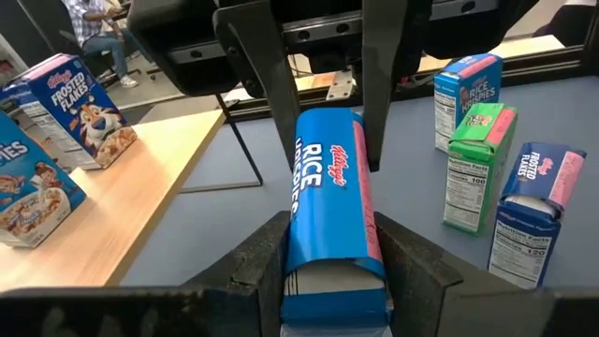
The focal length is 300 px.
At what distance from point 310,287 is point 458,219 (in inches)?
11.83

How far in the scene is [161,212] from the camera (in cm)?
29.5

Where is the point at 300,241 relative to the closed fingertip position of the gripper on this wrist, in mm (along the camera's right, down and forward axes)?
(-10, 1, -24)

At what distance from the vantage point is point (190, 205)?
521 mm

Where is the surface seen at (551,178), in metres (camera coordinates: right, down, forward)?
(0.176, 0.005, 0.211)

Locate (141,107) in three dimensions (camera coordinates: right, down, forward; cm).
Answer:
(-183.4, -73.5, 344.9)

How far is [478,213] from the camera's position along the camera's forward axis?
30.7 cm

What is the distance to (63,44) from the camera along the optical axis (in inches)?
174.85

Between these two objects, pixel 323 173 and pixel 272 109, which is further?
pixel 272 109

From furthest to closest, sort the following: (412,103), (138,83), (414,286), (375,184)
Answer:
(138,83) > (412,103) > (375,184) > (414,286)

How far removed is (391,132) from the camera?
1.682 feet

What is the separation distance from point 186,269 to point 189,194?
0.551 ft

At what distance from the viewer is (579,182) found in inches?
13.58

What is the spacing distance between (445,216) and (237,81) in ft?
0.903

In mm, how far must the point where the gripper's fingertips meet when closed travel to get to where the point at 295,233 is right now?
23

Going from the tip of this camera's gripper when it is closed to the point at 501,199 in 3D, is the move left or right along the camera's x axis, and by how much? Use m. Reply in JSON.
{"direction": "right", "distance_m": 0.136}

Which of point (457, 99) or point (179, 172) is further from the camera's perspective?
point (457, 99)

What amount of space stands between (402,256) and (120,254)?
0.257 m

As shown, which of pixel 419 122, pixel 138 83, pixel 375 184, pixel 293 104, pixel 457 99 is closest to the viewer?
pixel 293 104

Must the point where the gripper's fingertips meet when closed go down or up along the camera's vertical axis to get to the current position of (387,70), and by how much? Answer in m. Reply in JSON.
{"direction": "up", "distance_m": 0.060}

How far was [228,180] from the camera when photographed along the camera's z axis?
1.779 ft

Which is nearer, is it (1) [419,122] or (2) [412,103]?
(1) [419,122]

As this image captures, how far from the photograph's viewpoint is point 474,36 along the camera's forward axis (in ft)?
0.530

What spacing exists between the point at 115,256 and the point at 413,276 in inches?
10.34

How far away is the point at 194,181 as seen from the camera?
1.888 ft

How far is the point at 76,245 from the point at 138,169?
0.106 meters

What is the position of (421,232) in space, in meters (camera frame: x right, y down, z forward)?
(0.140, 0.071, 0.353)
